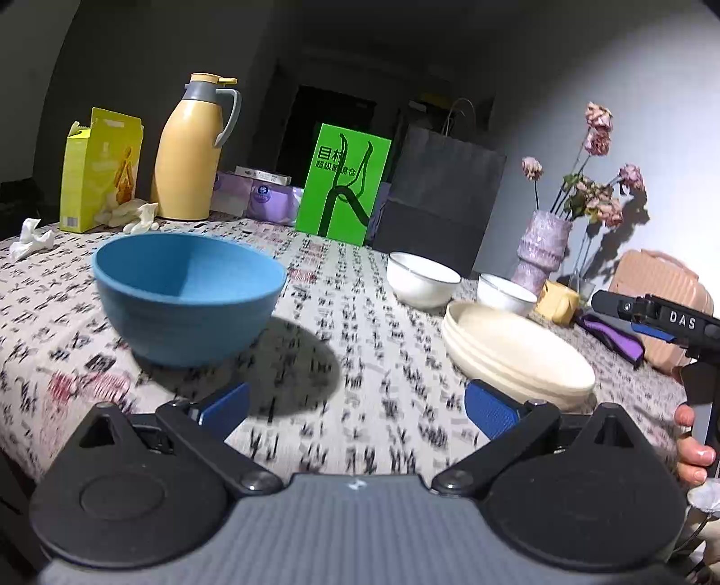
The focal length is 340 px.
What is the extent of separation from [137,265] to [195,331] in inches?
4.89

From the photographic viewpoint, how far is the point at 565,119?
1.276 metres

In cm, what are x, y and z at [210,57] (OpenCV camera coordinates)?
(-133.8, -218.3, 222.7)

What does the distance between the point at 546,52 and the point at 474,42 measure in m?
1.563

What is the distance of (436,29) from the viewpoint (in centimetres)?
257.6

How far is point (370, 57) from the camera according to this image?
3708 millimetres

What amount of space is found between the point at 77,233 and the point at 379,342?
49.4 cm

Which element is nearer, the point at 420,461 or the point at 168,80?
the point at 420,461

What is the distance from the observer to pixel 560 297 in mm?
654

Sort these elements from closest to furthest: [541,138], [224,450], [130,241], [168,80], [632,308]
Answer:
[224,450], [632,308], [130,241], [541,138], [168,80]

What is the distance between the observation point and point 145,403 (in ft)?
0.572

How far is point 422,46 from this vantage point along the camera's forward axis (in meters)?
3.104

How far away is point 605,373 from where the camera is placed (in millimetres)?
458

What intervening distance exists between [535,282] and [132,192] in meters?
1.019

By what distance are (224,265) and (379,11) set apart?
3.707 m

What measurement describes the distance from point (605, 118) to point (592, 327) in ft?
1.654

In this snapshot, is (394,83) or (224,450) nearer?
(224,450)

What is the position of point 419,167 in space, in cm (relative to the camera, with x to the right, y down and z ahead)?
(14.5, -32.1, 76.4)

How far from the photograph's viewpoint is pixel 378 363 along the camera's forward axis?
313 millimetres

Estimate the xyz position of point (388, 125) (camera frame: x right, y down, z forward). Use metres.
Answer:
(0.407, -2.416, 4.217)

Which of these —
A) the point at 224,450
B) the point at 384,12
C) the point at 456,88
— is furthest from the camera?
the point at 456,88

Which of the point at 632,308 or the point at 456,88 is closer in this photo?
the point at 632,308

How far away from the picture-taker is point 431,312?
0.496 metres
